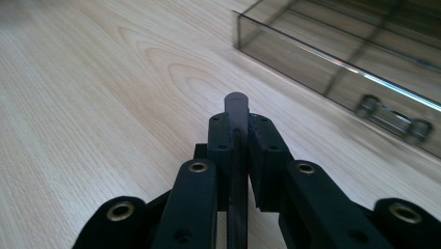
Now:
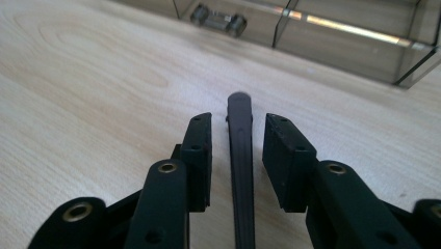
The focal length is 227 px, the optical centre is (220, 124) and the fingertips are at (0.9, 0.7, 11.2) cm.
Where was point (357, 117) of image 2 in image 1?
out of view
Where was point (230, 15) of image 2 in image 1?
[409, 117]
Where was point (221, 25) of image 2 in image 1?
[396, 125]
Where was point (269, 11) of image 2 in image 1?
out of view
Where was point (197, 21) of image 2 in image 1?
[364, 112]
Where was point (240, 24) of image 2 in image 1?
[425, 131]
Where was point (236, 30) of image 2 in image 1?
[421, 138]
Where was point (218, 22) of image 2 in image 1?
[393, 120]
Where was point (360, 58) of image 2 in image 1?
out of view
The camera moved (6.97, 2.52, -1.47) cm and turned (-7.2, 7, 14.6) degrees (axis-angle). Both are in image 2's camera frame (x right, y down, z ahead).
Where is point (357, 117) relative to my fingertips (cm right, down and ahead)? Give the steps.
Match in image 1: out of view, so can't triangulate
Estimated depth ~ 12.0 cm
Right of the camera = (x - centre x) * depth / focal length = (357 - 220) * 12.0 / 227 = 7.2 cm
Down from the camera = (y - centre y) * depth / focal length = (117 - 124) * 12.0 / 227 = -0.4 cm
Offset = (right, down, depth) - fingertips = (7.2, -0.4, 12.0) - (0.9, 0.7, 11.2) = (6.3, -1.1, 0.8) cm
Between the fingers? no
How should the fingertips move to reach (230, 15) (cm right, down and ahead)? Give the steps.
Match in image 1: (409, 117)
Lens distortion: small
With the camera's turn undone = (409, 117) rotated by (7.2, -7, -14.6) degrees = (360, 49)
Shift in x = 360 - 230 = 130 px
Pixels from centre = 360 - 220 = 140 px
Depth = (focal length * move right - pixels from centre * move ahead) / shift = (227 * 6.97 - 140 * (-1.47)) / 130 = (1582.19 - (-205.8)) / 130 = 1787.99 / 130 = 13.8 cm
Right of the camera = (x - centre x) * depth / focal length = (230 - 220) * 13.8 / 227 = 0.6 cm
Down from the camera = (y - centre y) * depth / focal length = (15 - 124) * 13.8 / 227 = -6.6 cm
Offset = (right, down, depth) - fingertips = (0.6, -6.6, 13.8) - (0.9, 0.7, 11.2) = (-0.3, -7.3, 2.6) cm
Between the fingers? no
